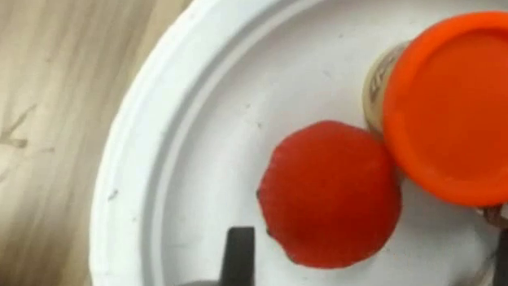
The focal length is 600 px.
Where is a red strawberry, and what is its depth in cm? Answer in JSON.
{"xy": [329, 186], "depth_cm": 17.1}
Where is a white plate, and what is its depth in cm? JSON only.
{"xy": [260, 59], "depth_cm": 19.5}
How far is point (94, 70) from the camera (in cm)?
19.9
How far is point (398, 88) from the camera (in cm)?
15.3
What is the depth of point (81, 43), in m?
0.197
